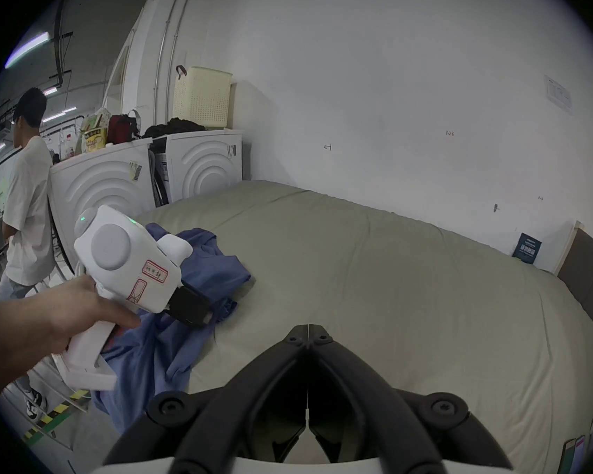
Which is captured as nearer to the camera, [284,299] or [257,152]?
[284,299]

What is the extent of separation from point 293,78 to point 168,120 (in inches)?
47.85

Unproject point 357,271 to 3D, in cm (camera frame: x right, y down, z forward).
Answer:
(14.8, 8.2, 45.7)

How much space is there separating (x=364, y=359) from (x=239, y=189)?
984 millimetres

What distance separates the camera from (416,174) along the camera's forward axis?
84.4 centimetres

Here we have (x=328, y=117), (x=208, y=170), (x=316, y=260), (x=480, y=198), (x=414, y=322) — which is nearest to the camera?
(x=414, y=322)

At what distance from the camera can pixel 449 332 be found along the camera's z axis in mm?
278

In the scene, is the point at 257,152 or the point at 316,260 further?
the point at 257,152

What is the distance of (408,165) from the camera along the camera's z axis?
84.9 cm

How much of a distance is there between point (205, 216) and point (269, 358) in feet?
2.354

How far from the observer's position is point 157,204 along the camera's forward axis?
0.905 metres

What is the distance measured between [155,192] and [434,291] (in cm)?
125.2

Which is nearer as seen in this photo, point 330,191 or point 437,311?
point 437,311

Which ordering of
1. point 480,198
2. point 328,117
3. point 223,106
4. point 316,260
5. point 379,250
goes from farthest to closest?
point 223,106 > point 328,117 > point 480,198 > point 379,250 > point 316,260

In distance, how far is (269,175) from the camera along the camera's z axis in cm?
137.1

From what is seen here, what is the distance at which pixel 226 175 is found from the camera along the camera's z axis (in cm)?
122.4

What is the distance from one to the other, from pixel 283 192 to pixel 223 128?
2.680 feet

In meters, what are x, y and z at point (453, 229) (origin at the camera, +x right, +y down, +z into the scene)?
(0.805, -0.047, 0.810)

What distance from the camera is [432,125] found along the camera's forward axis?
705 mm

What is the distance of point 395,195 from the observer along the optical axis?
3.088 ft

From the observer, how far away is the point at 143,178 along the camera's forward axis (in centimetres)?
77.1

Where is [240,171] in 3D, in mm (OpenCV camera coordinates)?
(-398, -464, 1317)

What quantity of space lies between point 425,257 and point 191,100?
1523 millimetres
